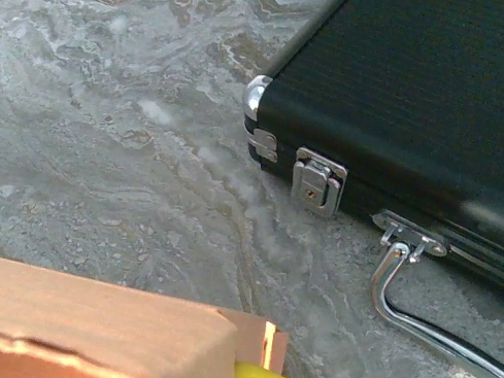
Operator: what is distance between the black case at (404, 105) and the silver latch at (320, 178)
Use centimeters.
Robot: 4.8 centimeters
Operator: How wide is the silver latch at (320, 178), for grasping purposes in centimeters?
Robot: 2.5 centimeters
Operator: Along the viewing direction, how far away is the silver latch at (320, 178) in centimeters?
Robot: 19.0 centimeters
